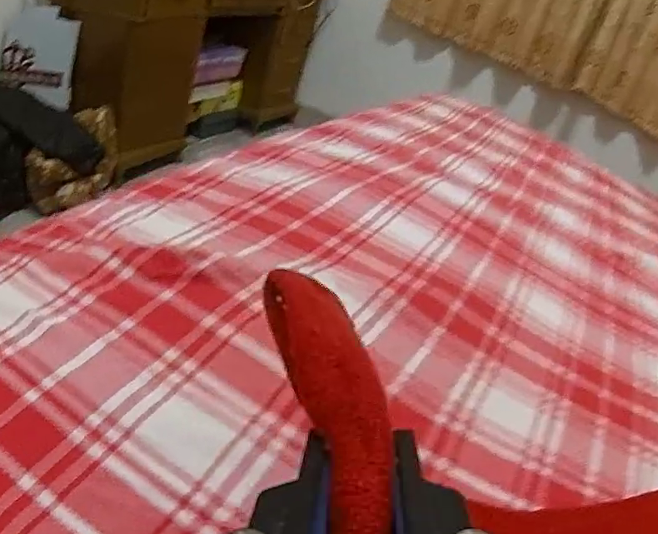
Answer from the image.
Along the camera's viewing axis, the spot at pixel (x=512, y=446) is 33.8 cm out.
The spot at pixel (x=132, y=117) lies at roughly 154.6 cm from the camera.
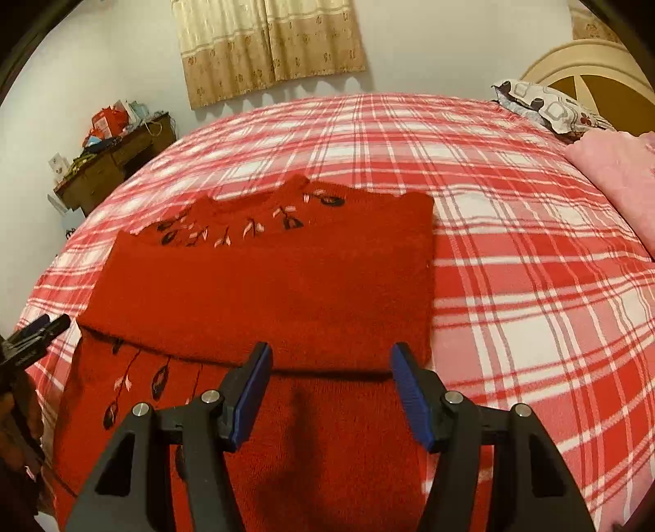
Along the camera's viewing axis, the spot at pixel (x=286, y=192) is 28.6 cm out.
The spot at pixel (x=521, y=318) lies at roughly 14.8 cm from the camera.
